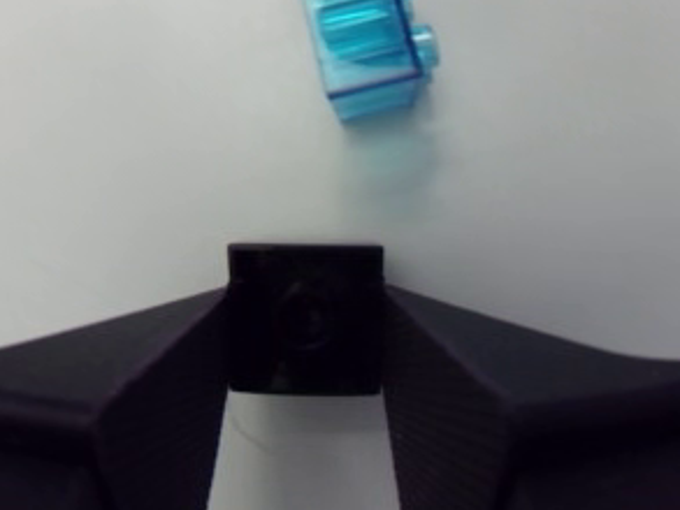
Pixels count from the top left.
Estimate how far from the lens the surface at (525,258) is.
Approximately 12.6 cm.
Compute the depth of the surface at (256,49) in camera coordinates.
12.7 cm.
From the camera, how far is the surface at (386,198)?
12.8 cm or so.
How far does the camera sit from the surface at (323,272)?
The camera is 10.9 cm from the surface at (323,272).
